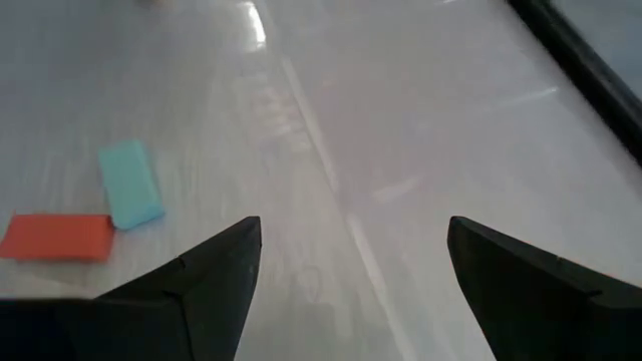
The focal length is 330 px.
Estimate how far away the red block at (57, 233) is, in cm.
22.5
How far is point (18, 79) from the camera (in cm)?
27.9
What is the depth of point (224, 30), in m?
0.312
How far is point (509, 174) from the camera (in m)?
0.265
